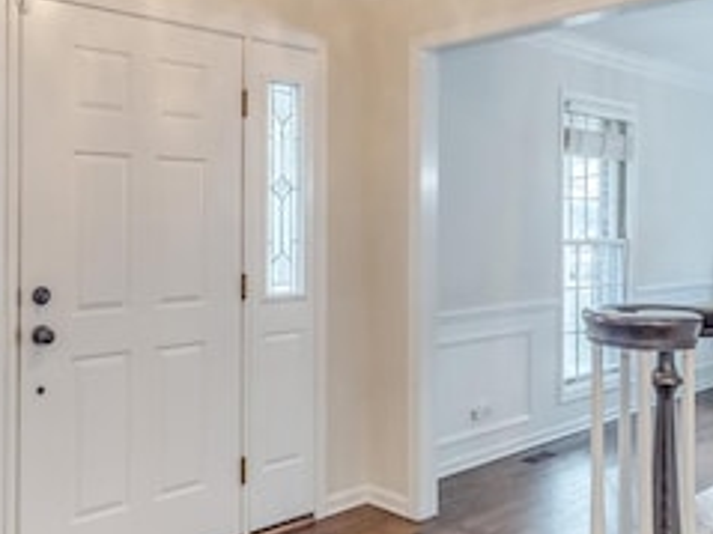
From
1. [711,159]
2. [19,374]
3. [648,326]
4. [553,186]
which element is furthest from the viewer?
[711,159]

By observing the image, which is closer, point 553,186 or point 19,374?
point 19,374

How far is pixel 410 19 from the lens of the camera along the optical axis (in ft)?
11.8

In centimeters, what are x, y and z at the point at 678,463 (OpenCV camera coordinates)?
(59, 36, 160)

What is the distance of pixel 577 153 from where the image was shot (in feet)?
17.3

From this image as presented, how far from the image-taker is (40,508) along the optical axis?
2.71m

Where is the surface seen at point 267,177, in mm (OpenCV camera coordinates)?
(-380, -374, 3345)

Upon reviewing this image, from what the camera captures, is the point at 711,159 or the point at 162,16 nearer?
the point at 162,16

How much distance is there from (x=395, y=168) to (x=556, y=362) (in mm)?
2045

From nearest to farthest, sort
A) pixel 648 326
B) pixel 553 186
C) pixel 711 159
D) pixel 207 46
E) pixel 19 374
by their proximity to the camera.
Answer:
pixel 648 326, pixel 19 374, pixel 207 46, pixel 553 186, pixel 711 159

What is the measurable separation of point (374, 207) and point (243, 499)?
4.59 feet

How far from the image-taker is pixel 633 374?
1678mm

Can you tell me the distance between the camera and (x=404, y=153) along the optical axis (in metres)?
3.64

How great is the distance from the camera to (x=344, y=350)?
374 cm

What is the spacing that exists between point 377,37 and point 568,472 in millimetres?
2484

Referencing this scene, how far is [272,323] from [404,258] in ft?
2.22

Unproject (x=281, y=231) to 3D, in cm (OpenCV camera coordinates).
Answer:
(-33, -16, 345)

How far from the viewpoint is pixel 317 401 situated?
361cm

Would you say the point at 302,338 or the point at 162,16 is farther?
the point at 302,338

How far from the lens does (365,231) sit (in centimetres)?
381

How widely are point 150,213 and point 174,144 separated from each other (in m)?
0.28

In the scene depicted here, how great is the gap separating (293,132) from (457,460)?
2.04 meters
